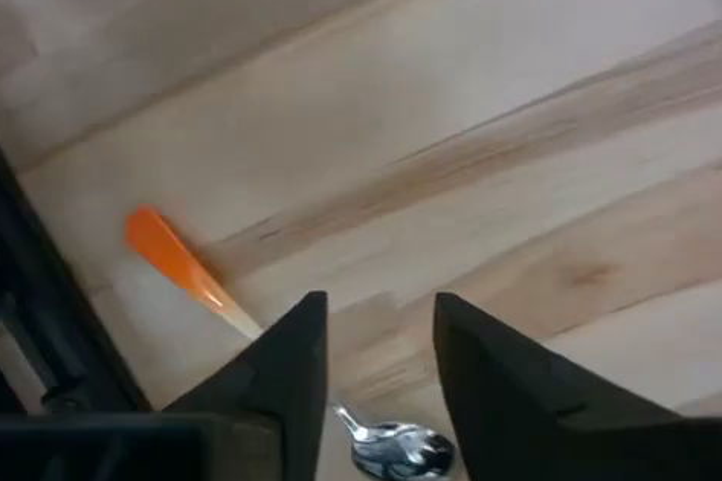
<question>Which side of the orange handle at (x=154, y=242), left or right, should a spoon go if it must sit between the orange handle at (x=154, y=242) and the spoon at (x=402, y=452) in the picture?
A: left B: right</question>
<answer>B</answer>
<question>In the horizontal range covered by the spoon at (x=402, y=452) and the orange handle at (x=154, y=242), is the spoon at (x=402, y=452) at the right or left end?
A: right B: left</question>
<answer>A</answer>
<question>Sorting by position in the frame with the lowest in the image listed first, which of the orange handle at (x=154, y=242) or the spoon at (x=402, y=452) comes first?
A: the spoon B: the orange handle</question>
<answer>A</answer>
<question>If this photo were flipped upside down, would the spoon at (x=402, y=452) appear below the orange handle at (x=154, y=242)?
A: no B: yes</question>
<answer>A</answer>
